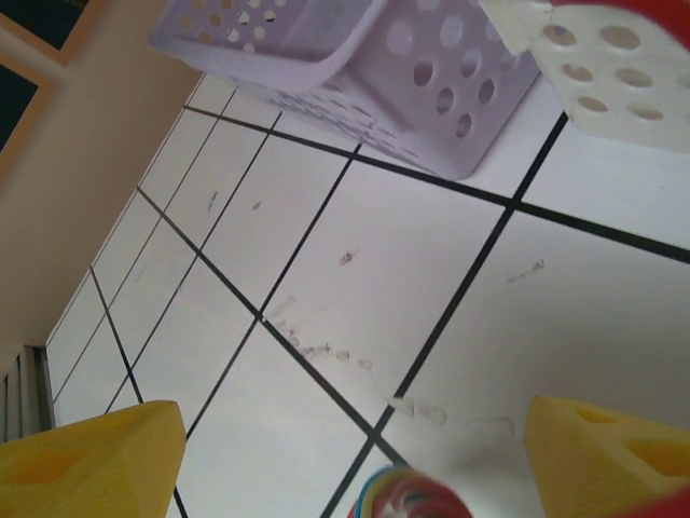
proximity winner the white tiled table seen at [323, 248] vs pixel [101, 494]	Pixel [101, 494].
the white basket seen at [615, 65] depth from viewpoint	10.0 cm.
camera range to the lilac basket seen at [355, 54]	11.4 cm.
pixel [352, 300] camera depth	19.1 cm.
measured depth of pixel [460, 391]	14.3 cm.
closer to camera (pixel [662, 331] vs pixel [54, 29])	Pixel [662, 331].
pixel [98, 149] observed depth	48.3 cm.
